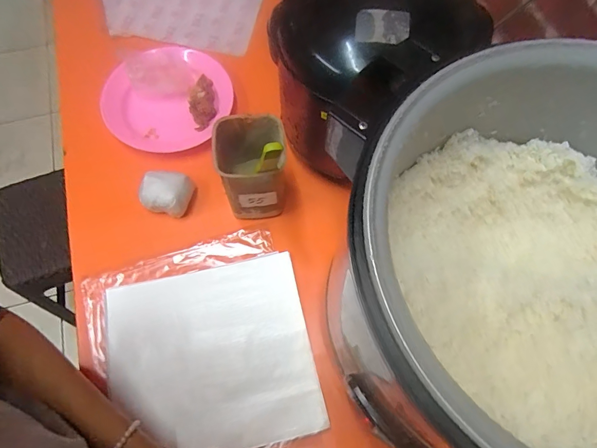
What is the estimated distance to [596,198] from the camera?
0.429 m

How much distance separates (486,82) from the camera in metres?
0.349

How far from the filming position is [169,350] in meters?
0.536

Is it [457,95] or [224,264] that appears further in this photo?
[224,264]

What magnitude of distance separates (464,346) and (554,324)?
102 millimetres

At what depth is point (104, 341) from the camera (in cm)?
55.2

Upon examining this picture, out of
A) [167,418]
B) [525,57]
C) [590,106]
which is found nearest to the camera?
[525,57]

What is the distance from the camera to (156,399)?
19.90 inches

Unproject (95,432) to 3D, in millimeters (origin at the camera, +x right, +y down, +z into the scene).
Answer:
(-194, 200, 370)

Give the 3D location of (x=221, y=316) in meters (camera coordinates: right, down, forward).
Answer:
(-0.112, 0.133, 0.559)

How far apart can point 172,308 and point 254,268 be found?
0.430 feet

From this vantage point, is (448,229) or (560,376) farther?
(448,229)

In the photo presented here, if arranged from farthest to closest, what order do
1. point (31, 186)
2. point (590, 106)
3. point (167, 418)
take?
point (31, 186)
point (167, 418)
point (590, 106)

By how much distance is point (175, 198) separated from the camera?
0.590 meters

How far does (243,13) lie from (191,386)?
2.357 feet

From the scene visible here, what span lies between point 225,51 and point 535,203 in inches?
25.48

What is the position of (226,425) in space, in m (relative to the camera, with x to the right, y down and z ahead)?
(-0.093, 0.259, 0.498)

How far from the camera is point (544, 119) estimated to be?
1.352 ft

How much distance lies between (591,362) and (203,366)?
0.443 meters

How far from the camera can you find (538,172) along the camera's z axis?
1.445ft

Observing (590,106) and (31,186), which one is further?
(31,186)

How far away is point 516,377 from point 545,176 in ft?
0.739

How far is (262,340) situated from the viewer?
0.547m
